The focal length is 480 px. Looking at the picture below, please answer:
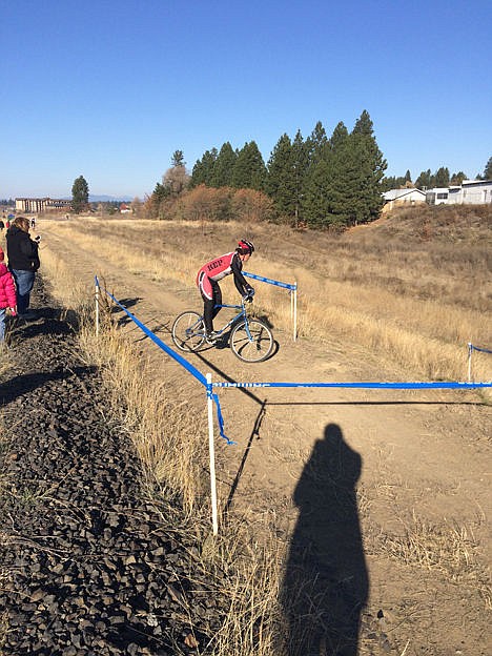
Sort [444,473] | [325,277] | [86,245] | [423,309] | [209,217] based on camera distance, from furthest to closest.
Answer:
[209,217] > [86,245] > [325,277] > [423,309] > [444,473]

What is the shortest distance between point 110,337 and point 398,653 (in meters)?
6.63

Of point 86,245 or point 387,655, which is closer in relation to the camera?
point 387,655

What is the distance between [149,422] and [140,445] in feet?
1.47

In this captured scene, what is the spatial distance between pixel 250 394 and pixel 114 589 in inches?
160

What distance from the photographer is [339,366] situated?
8.28 meters

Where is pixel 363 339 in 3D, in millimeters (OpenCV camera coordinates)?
(2542, 239, 10438)

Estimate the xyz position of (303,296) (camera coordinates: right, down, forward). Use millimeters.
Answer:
(1966, -1064, 16516)

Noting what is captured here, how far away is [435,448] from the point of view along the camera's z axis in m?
5.54

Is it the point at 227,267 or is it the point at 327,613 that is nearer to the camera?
the point at 327,613

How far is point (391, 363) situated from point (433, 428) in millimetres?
2819

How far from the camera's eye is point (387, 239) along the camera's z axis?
49.1 m

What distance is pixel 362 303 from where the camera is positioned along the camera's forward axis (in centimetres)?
1705

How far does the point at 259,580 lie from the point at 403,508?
176 centimetres

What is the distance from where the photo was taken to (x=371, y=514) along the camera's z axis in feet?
14.0

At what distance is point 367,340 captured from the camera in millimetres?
10312

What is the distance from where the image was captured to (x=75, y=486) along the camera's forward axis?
4094 mm

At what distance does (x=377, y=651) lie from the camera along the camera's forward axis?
291 centimetres

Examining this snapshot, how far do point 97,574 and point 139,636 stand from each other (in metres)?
0.57

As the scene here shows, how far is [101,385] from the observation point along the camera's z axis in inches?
268

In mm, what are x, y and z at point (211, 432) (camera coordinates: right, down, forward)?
(-250, 764, 3518)

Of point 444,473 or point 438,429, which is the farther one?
point 438,429

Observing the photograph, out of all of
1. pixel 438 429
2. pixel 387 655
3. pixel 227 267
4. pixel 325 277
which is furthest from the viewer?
pixel 325 277
